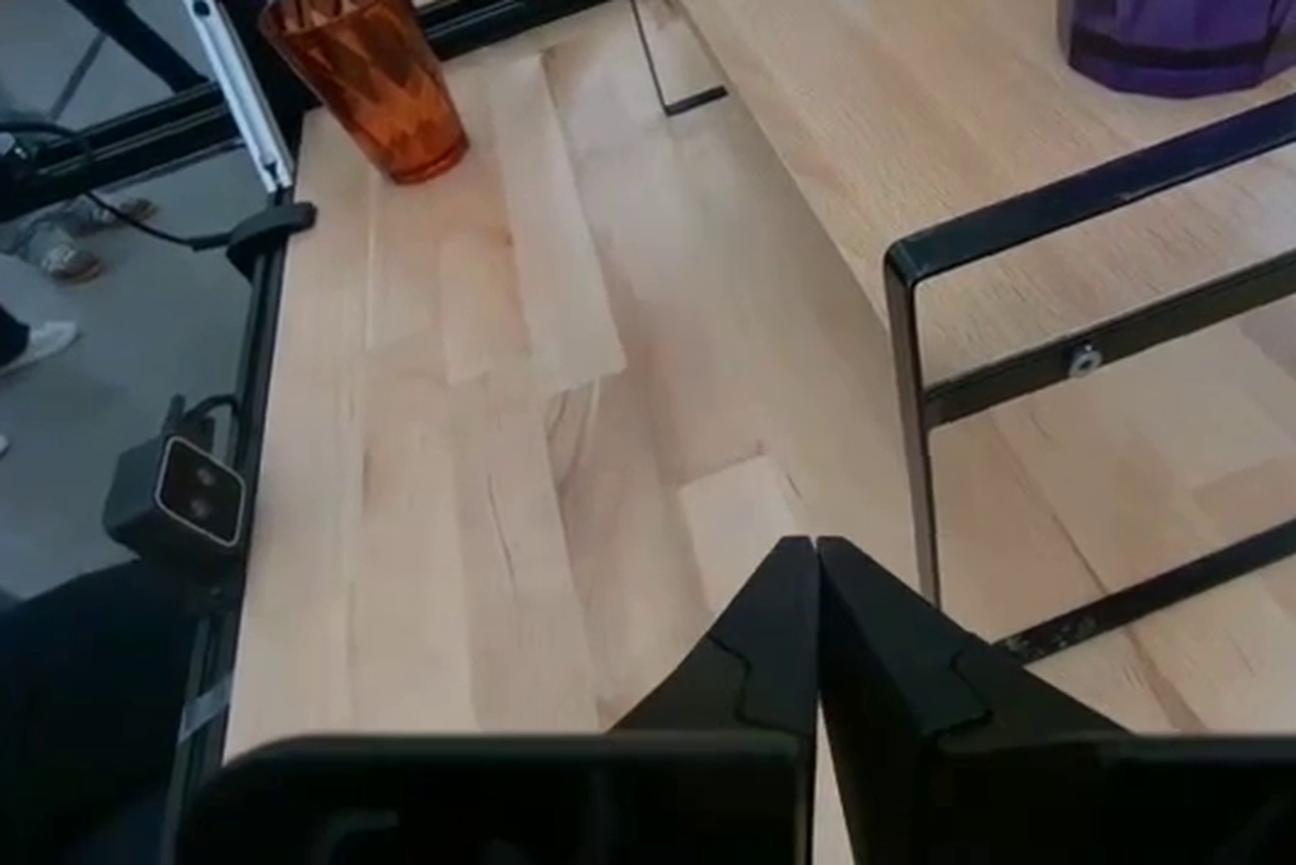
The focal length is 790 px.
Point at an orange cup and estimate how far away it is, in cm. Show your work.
Pixel: (347, 35)
Opposite edges: (329, 112), (422, 33)
Size in pixels = √((422 - 329)² + (112 - 33)²) = 122 px
True size ≈ 7.7 cm
Distance = focal length × true size / size in pixels = 790 × 7.7 / 122 = 49.9 cm
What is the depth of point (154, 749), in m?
0.334
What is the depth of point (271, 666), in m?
0.330
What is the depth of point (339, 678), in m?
0.319
